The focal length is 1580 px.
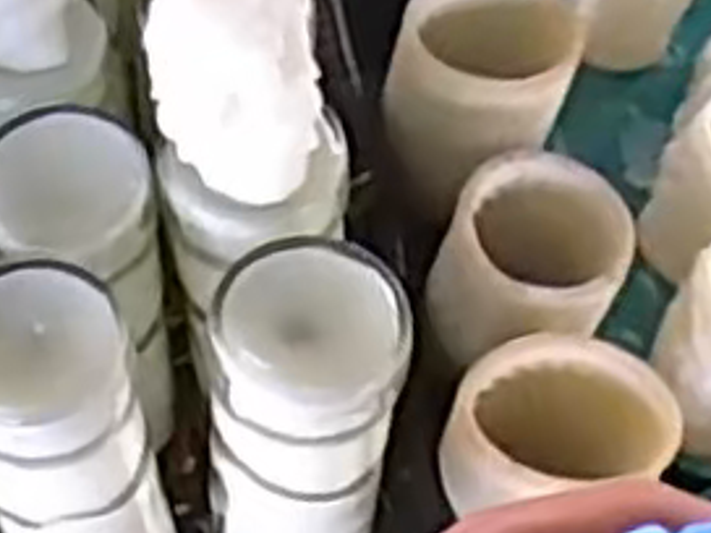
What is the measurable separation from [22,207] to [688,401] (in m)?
0.344

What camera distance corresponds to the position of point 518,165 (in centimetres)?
76.2

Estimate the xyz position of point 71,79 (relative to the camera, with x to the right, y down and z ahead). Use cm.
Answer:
(-10.9, -7.2, 60.5)

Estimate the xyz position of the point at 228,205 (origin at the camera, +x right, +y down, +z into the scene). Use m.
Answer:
(-0.045, -0.022, 0.562)

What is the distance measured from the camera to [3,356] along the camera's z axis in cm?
53.4

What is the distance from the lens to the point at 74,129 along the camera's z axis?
57.2 centimetres

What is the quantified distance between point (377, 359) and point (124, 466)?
10.4 cm

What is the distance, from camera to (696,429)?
762 mm

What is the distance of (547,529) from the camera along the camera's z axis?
24.9 cm

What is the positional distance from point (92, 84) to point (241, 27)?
138mm

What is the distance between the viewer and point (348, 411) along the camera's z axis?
1.778 feet

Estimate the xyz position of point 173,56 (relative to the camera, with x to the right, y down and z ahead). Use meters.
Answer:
(-0.059, -0.069, 0.515)

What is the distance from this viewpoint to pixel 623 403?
0.697 meters

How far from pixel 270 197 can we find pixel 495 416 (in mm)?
191

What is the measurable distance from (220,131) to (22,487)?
151 mm

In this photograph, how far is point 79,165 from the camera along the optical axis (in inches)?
22.27

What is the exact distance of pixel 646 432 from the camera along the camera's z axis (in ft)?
2.285
